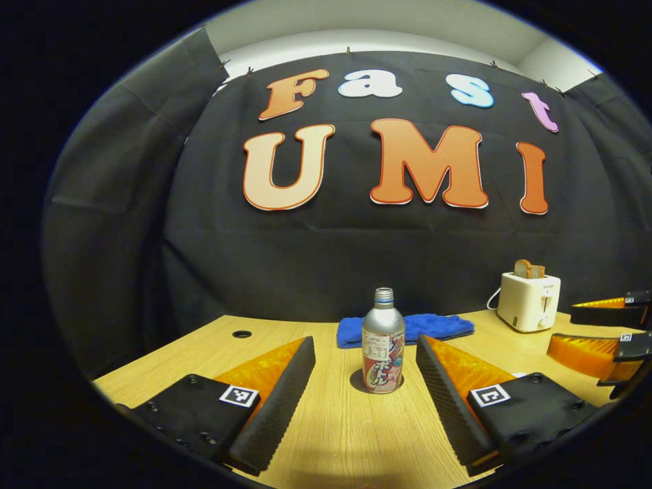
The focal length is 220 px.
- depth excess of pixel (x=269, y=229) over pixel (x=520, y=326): 27 cm.
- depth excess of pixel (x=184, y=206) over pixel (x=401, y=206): 9 cm.
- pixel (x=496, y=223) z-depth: 52 cm.
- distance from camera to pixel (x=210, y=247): 64 cm.
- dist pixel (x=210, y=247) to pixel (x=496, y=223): 92 cm.
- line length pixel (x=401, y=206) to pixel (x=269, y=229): 38 cm.
